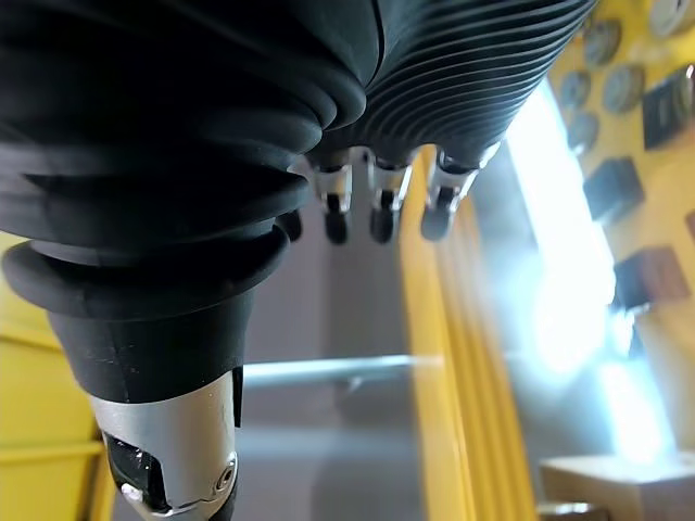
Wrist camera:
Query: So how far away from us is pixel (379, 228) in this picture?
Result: 7.1 in.
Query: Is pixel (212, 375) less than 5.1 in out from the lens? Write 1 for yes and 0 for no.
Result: 1
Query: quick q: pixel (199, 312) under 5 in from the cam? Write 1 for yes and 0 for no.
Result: 1
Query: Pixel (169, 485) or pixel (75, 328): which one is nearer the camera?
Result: Pixel (75, 328).
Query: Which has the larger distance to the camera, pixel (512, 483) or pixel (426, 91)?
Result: Pixel (512, 483).
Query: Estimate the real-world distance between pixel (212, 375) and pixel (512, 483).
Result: 14.8 in.
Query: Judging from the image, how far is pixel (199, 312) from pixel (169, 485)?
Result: 2.1 in.
